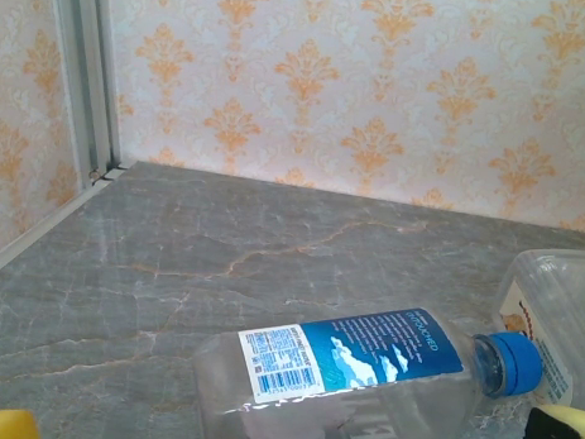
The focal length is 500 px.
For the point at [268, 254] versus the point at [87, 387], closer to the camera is the point at [87, 387].
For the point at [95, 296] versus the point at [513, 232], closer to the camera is the point at [95, 296].
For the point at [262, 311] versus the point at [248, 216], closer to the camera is the point at [262, 311].
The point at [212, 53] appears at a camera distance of 48.8cm.
